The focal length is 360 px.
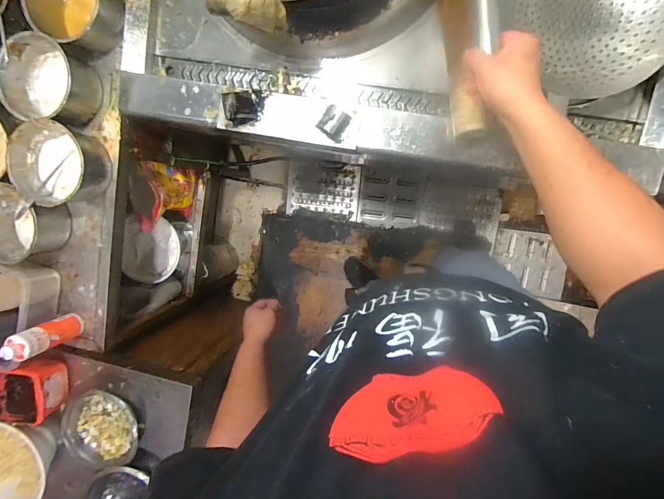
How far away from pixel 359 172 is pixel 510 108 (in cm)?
104.2

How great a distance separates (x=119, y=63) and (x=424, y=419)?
823 mm

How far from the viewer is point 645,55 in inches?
22.76

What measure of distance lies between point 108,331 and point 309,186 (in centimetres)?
89.1

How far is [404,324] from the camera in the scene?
1.265 feet

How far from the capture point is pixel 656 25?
0.580 meters

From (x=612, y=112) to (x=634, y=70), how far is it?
0.245ft

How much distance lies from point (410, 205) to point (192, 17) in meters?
1.002

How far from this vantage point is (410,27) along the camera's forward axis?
69.1cm

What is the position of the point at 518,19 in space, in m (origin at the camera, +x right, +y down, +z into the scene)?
(0.316, -0.390, 0.609)

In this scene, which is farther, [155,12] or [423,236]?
[423,236]

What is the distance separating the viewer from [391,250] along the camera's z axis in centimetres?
150.2

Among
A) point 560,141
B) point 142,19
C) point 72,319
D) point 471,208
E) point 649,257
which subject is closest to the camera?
point 649,257

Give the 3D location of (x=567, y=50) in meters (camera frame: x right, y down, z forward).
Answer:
(0.410, -0.345, 0.624)

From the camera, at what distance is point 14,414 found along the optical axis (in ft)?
2.540

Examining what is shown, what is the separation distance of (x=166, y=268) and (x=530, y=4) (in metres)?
1.122

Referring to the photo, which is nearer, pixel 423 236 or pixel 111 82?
pixel 111 82

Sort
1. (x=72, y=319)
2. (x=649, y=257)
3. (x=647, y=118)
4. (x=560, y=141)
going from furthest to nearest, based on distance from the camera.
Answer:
1. (x=72, y=319)
2. (x=647, y=118)
3. (x=560, y=141)
4. (x=649, y=257)

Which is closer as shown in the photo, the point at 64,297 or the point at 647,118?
the point at 647,118

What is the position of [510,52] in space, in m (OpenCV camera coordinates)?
(0.203, -0.224, 0.409)

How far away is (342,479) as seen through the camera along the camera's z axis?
25.0 centimetres

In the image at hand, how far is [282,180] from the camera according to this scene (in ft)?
4.941

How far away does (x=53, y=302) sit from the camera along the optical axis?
80.2 centimetres
